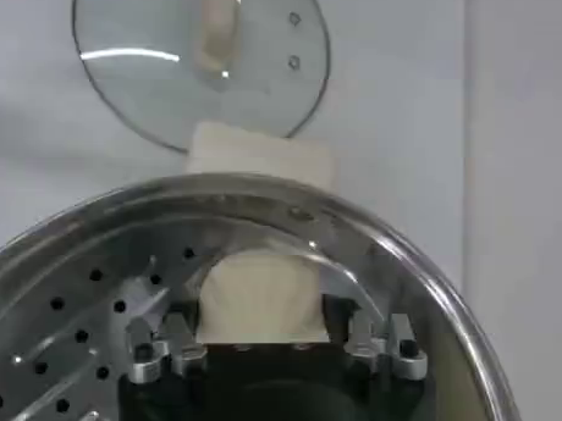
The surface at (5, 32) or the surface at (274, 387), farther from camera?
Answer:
the surface at (5, 32)
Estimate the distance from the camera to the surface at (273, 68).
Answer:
around 447mm
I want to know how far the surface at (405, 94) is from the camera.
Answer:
around 509mm
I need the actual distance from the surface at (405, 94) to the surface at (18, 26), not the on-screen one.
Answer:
around 434mm
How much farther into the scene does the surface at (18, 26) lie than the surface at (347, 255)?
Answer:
around 152mm
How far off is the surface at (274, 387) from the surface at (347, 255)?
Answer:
around 103mm
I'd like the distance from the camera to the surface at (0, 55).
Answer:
around 350mm
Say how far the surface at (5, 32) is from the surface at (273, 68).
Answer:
around 271mm
